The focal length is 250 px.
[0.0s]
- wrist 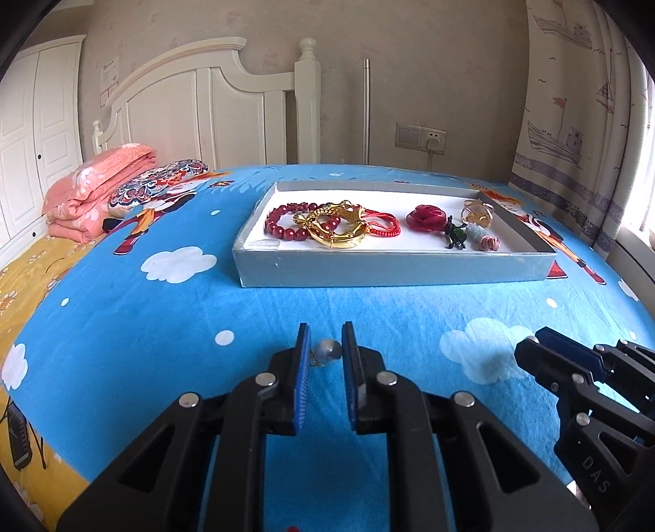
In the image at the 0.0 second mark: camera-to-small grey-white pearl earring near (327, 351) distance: 12.0 centimetres
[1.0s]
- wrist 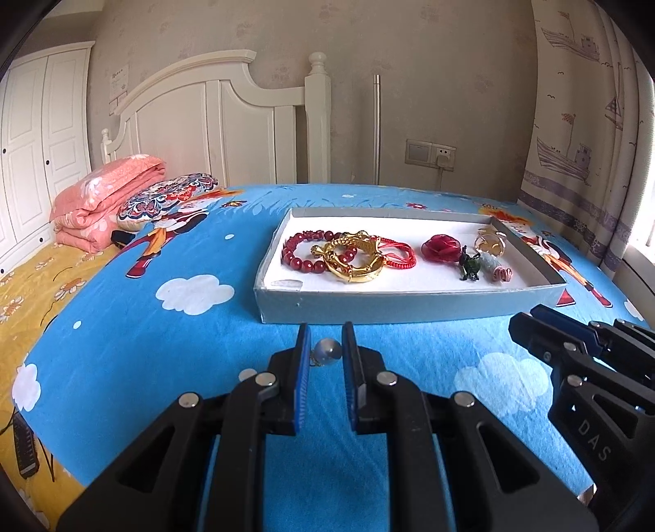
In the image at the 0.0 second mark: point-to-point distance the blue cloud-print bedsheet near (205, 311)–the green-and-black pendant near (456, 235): 23.5 centimetres
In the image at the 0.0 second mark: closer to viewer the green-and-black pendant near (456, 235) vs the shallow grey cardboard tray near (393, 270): The shallow grey cardboard tray
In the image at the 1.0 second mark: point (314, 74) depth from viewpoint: 64.8 centimetres
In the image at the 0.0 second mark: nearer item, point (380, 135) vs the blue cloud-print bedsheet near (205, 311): The blue cloud-print bedsheet near (205, 311)
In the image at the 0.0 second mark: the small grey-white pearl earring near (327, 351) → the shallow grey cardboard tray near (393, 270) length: 8.1 centimetres
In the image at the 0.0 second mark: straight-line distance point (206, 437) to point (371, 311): 12.6 centimetres
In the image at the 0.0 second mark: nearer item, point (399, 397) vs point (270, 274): Point (399, 397)
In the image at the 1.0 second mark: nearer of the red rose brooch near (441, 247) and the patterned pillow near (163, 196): The red rose brooch
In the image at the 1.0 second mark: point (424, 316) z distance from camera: 17.8 centimetres
